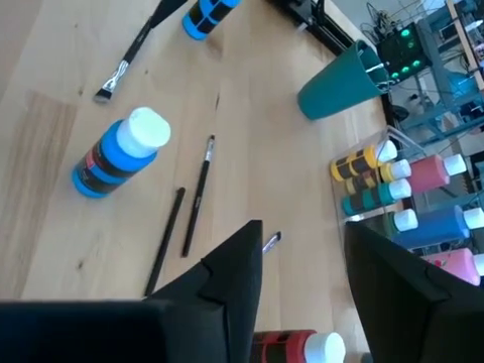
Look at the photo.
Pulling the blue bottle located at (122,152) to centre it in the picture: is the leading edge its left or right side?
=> right
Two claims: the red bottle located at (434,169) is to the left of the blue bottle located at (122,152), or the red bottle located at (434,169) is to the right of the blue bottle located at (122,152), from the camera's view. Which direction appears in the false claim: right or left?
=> left
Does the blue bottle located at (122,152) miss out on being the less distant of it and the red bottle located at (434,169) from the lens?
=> no
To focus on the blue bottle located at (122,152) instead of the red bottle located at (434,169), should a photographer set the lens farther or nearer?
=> nearer
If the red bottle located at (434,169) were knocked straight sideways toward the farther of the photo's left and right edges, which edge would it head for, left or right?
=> left
